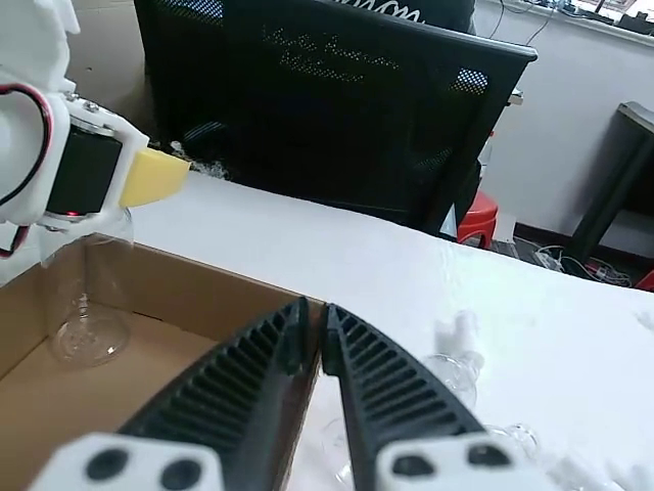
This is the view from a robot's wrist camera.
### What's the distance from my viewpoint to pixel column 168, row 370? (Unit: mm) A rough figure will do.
277 mm

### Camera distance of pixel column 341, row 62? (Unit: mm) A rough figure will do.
546 mm

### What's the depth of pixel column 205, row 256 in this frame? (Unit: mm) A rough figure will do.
374 mm

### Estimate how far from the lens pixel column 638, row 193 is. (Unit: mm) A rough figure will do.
1691 mm

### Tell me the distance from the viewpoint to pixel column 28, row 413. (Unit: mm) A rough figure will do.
236 mm

